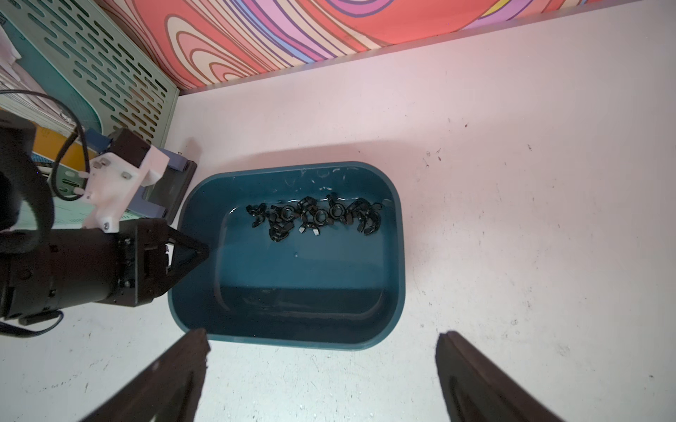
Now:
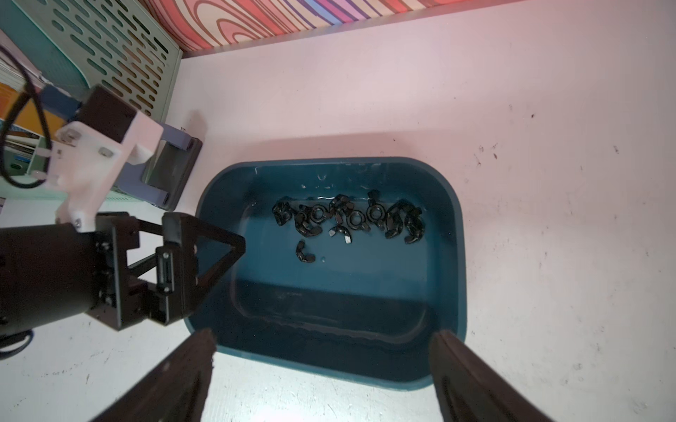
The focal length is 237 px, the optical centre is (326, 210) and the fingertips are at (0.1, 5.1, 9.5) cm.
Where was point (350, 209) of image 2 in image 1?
[315, 209]
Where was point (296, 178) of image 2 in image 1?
[268, 184]
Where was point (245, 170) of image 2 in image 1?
[224, 180]
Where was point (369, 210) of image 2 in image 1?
[331, 209]
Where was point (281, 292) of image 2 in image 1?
[260, 285]
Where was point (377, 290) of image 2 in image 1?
[342, 276]
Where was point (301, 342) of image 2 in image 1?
[278, 324]
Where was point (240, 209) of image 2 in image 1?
[221, 213]
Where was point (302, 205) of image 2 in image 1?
[273, 206]
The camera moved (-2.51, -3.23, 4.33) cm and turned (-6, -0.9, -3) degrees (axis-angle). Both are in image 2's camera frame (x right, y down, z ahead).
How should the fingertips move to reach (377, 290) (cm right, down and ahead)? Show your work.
Match in image 1: (342, 276)
Lens distortion: small
Without the rotation = (342, 276) rotated by (6, 0.9, 3) degrees = (343, 251)
Parallax in y = 251 - 290 = -39 px
Pixels from centre = 251 - 210 = 41 px
Depth = (focal length * move down - pixels from centre * move ahead) / parallax = (237 * (-3.23) - 41 * 4.33) / (-39) = (-765.51 - 177.53) / (-39) = -943.04 / (-39) = 24.2 cm
Right of the camera ~ 5.2 cm
Down from the camera ~ 7.6 cm
From the fingertips = (right, down, depth) - fingertips = (5.2, 7.6, 24.2) - (0.1, 5.1, 9.5) = (5.1, 2.5, 14.7) cm
Is that point where the fingertips would close? no
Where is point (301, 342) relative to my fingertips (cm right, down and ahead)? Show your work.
Match in image 1: (278, 324)
Lens distortion: small
Without the rotation = (278, 324) rotated by (6, 0.9, 3) degrees = (279, 292)
Parallax in y = 292 - 342 = -50 px
Pixels from centre = 292 - 210 = 82 px
Depth = (focal length * move down - pixels from centre * move ahead) / parallax = (237 * (-3.23) - 82 * 4.33) / (-50) = (-765.51 - 355.06) / (-50) = -1120.57 / (-50) = 22.4 cm
Right of the camera ~ -2.4 cm
Down from the camera ~ 11.7 cm
From the fingertips = (right, down, depth) - fingertips = (-2.4, 11.7, 22.4) - (0.1, 5.1, 9.5) = (-2.5, 6.6, 12.9) cm
Is that point where the fingertips would close? no
